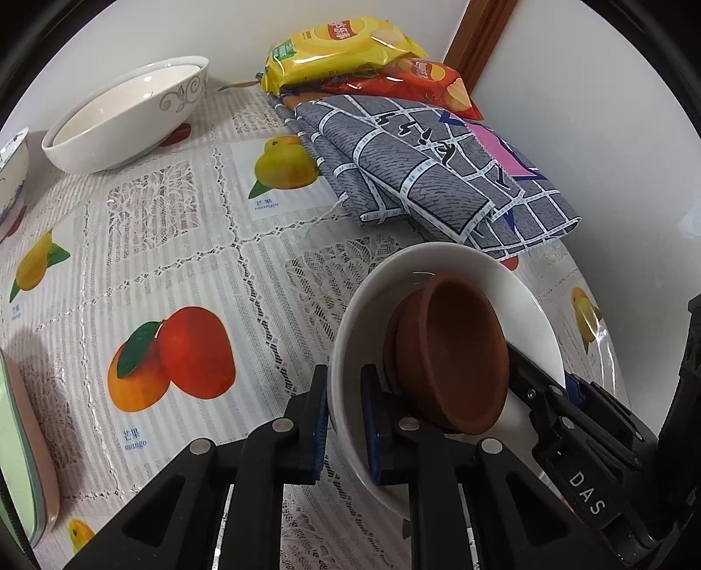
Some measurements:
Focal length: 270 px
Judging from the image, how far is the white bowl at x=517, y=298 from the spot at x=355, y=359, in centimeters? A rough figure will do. About 9 centimeters apart.
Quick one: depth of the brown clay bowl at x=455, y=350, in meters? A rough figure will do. Roughly 0.12 meters.
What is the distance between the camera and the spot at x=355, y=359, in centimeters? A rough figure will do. Roughly 11 centimeters from the viewpoint.
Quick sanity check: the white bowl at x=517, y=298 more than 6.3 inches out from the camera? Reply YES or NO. NO
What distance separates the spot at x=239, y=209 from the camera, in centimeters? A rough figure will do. Around 17 centimeters.
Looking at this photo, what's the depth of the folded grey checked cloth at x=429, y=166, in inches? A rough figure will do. 5 inches, roughly.
